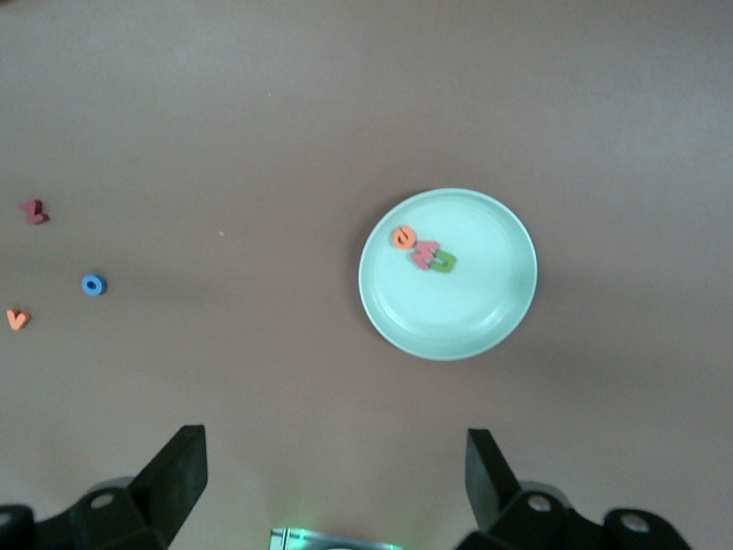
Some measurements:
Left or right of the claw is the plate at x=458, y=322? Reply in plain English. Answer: To bring the tool in line with the plate at x=458, y=322, nudge it right.
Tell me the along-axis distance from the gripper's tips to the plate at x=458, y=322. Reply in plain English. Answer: Along the tool axis, the plate at x=458, y=322 sits beyond the tool tip by 36.2 centimeters.
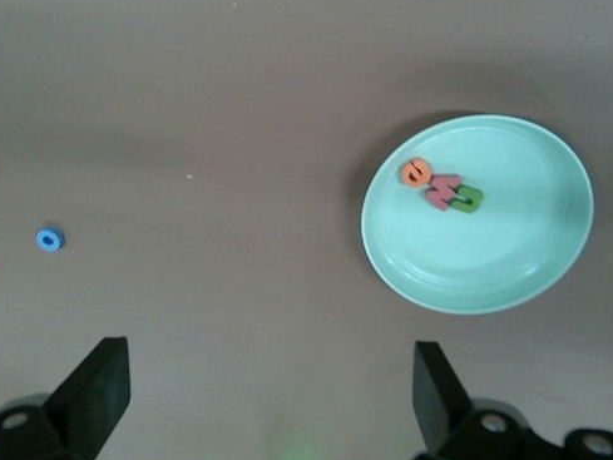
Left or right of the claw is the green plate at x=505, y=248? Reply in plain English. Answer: To bring the tool in line with the green plate at x=505, y=248, nudge it right.
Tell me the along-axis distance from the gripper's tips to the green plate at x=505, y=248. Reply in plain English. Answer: Along the tool axis, the green plate at x=505, y=248 sits beyond the tool tip by 28.8 centimeters.
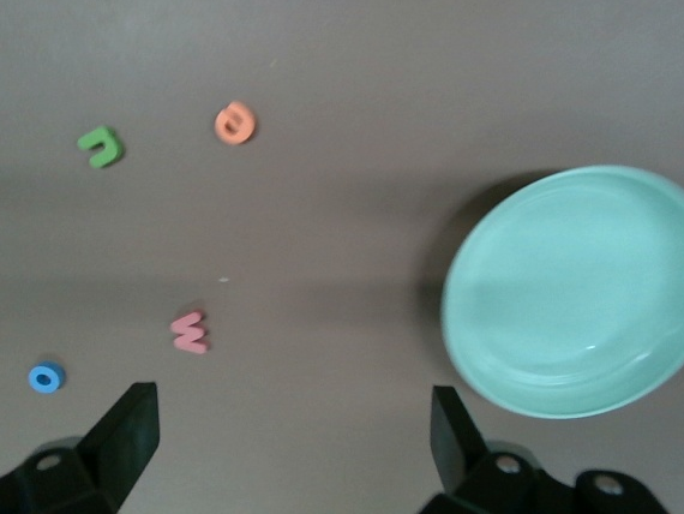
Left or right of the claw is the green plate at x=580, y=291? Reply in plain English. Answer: To bring the tool in line with the green plate, nudge it right.
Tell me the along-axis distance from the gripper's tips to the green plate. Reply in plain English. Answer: Along the tool axis, the green plate sits beyond the tool tip by 19.0 centimeters.
